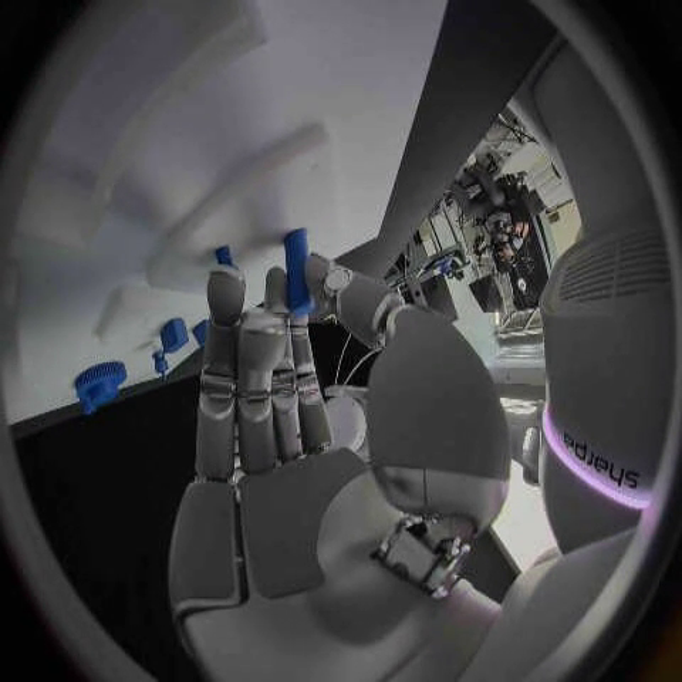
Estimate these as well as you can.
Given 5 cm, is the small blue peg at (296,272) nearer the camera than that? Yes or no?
no

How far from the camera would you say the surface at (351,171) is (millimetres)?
Its depth is about 95 mm.

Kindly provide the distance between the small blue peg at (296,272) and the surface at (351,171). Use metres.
Just about 0.059 m.

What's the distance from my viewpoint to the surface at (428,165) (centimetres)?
The depth is 11.8 cm.

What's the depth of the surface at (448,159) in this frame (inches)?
It's roughly 4.6 in from the lens.

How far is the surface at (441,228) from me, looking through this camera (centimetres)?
Its depth is about 255.7 cm.

